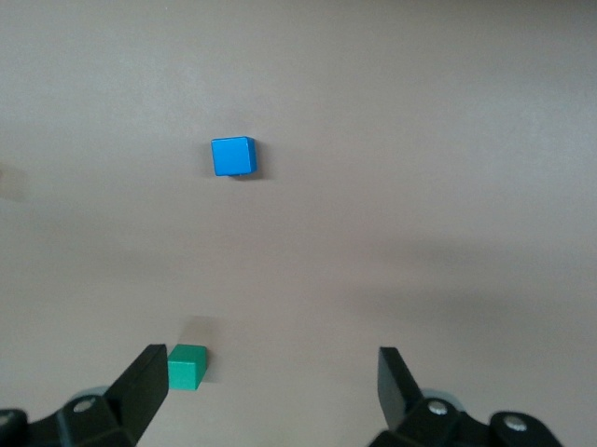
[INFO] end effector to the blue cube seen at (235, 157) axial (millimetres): 331
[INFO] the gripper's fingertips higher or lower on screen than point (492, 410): higher
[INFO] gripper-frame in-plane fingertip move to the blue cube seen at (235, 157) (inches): left: 3, up: 4
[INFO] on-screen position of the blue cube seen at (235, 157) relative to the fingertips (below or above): above
